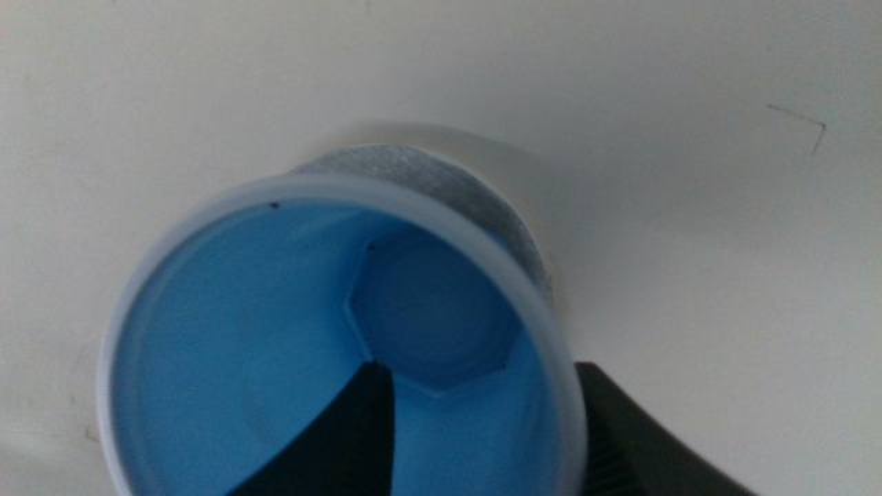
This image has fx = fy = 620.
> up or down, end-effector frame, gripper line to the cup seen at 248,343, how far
0.5 cm up
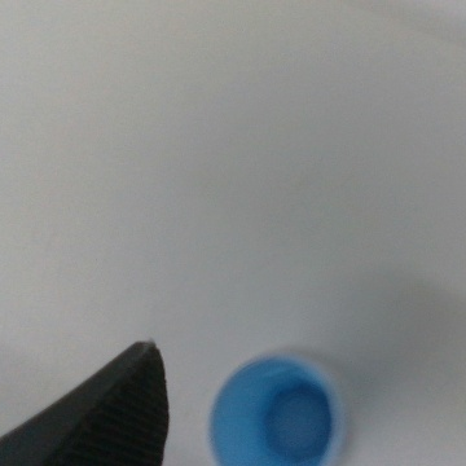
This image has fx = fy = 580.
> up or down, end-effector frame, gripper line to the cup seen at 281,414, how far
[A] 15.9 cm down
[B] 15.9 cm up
[A]
